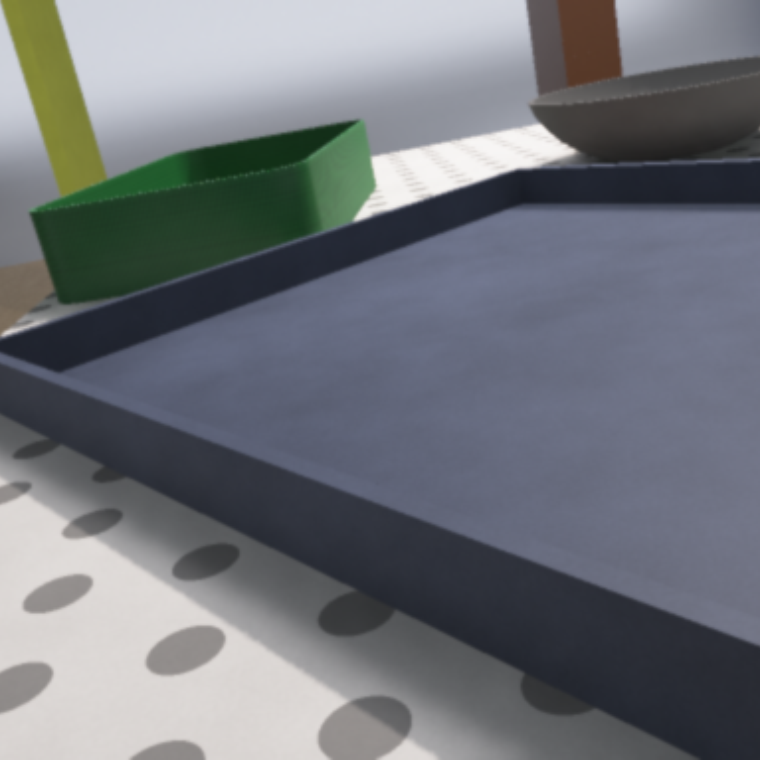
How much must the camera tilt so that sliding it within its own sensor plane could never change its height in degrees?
71
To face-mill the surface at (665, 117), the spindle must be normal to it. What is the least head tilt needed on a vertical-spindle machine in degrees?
56
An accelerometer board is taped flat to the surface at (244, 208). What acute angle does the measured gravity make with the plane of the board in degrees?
0
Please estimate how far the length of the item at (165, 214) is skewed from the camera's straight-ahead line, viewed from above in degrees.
10
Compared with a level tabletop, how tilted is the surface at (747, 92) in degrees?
65
